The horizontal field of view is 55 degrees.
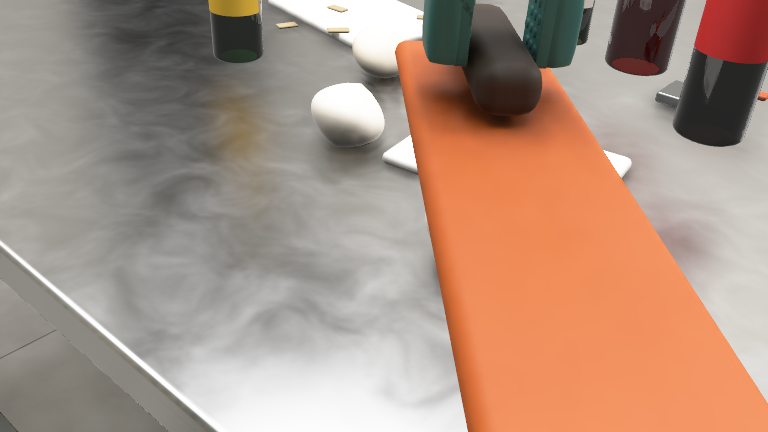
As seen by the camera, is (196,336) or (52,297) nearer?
(196,336)

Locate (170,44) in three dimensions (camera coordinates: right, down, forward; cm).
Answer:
(-24.7, -19.8, 85.3)

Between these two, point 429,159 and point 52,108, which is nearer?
point 429,159

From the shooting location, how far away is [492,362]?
12.1 centimetres

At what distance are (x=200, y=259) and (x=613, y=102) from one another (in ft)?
1.56

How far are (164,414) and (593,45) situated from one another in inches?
27.99

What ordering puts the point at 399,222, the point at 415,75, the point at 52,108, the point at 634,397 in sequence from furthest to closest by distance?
the point at 52,108
the point at 399,222
the point at 415,75
the point at 634,397

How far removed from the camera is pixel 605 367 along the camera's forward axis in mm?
122

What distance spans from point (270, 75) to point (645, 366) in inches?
27.89

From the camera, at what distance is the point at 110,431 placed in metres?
1.44

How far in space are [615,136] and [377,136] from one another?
0.23 metres

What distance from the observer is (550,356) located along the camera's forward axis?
123 millimetres

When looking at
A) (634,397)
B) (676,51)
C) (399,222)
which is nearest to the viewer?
(634,397)

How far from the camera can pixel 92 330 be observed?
1.465 feet

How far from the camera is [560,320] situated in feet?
0.43

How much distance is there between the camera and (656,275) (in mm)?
144

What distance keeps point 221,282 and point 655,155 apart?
412 millimetres

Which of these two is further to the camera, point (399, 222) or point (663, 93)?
point (663, 93)

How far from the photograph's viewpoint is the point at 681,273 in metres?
0.15

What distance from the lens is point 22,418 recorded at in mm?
1457

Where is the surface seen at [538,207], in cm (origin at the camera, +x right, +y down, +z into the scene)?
(3.4, -0.2, 16.3)

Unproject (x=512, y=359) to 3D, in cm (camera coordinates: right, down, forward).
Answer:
(2.1, 2.4, 12.2)

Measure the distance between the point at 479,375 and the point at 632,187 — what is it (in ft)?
1.77
